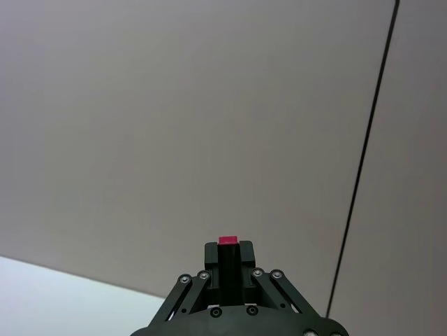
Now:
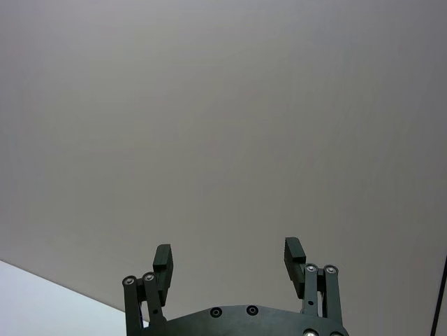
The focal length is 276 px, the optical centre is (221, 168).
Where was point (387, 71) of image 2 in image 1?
[301, 36]
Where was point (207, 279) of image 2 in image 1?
[153, 241]
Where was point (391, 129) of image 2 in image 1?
[306, 96]
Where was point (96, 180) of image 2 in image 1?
[28, 158]
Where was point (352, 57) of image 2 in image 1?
[268, 21]
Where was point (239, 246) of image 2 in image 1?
[178, 211]
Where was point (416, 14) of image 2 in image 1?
out of view
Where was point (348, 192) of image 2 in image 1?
[270, 157]
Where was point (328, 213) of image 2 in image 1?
[254, 176]
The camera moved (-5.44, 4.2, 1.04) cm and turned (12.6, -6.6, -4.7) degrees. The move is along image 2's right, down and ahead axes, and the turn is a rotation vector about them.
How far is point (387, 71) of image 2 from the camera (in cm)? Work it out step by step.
Same point in image 1: (301, 36)
Lens distortion: small
Without the rotation = (301, 36) rotated by (-12.6, 6.6, 4.7) degrees = (337, 109)
Parallax in x = 337 - 387 = -50 px
Pixels from centre = 337 - 221 = 116 px
Depth = (focal length × move right - pixels from centre × move ahead) / parallax = (276 × (-5.44) - 116 × 1.04) / (-50) = (-1501.44 - 120.64) / (-50) = -1622.08 / (-50) = 32.4 cm
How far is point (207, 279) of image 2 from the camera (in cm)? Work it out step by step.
Same point in image 1: (153, 241)
Lens distortion: small
Without the rotation = (153, 241) rotated by (-12.6, 6.6, 4.7) degrees = (173, 303)
Parallax in x = 173 - 207 = -34 px
Pixels from centre = 173 - 221 = -48 px
Depth = (focal length × move right - pixels from centre × move ahead) / parallax = (276 × (-5.44) - (-48) × 1.04) / (-34) = (-1501.44 - (-49.92)) / (-34) = -1451.52 / (-34) = 42.7 cm
